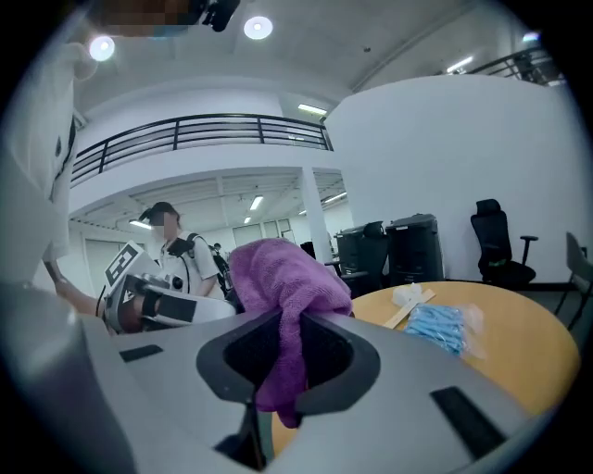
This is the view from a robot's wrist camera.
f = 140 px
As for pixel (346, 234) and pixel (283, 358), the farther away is pixel (346, 234).
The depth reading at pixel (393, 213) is 190 centimeters.
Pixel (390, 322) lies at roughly 42 centimeters from the camera.
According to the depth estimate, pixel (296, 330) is 10 centimeters from the camera.
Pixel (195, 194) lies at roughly 256 centimeters from the camera.
